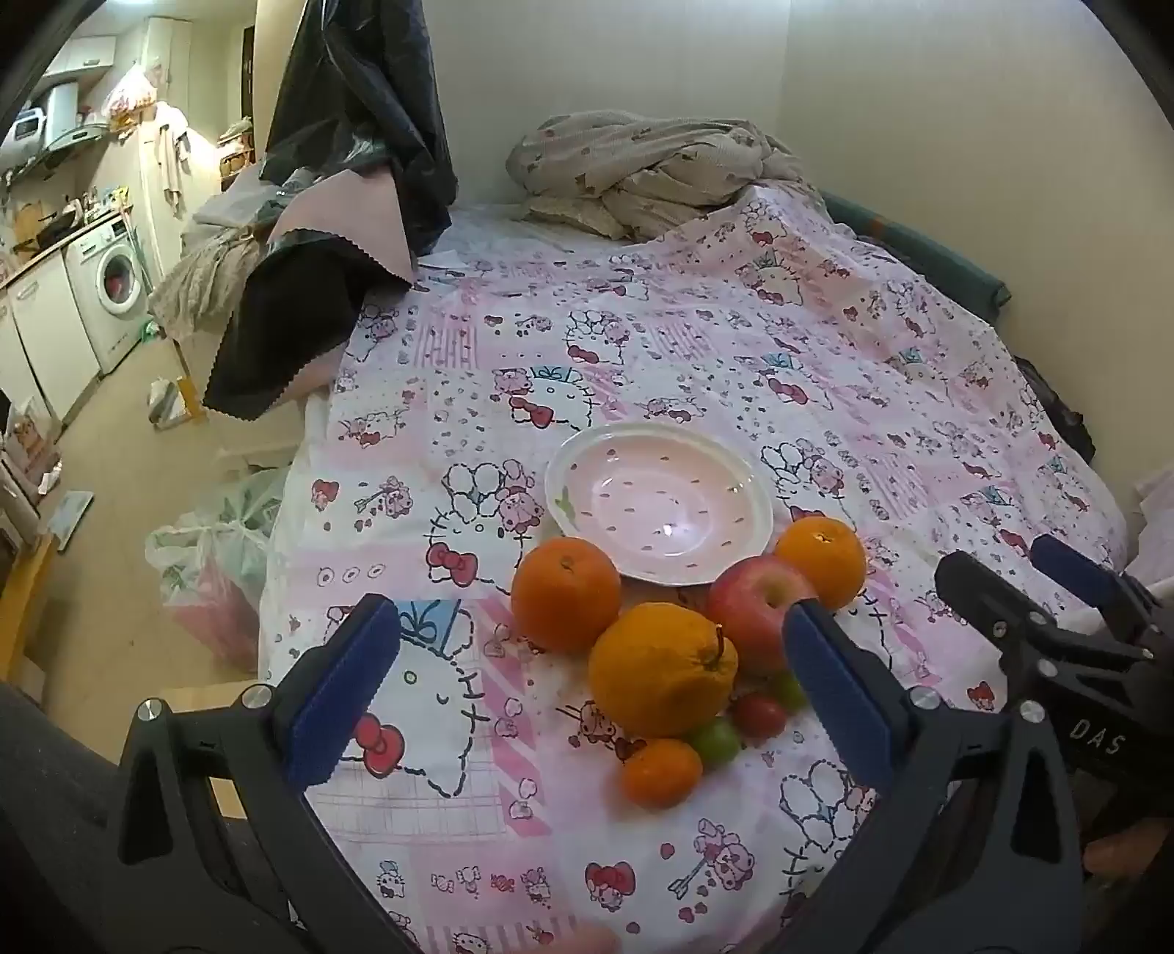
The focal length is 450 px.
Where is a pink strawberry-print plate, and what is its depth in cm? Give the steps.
Position in the image: (662, 498)
Edges: (546, 475), (771, 529)
Size in the image = √((771 - 546)² + (529 - 475)²) = 231 px
Real size ≈ 20.0 cm
Depth = focal length · real size / size in the image = 450 · 20.0 / 231 = 39.0 cm
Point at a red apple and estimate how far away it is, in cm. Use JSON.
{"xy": [752, 597], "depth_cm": 26.2}
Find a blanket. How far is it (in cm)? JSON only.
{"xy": [609, 173], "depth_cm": 98.7}
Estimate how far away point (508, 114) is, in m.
1.223
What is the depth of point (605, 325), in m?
0.645
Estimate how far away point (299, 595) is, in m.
0.284
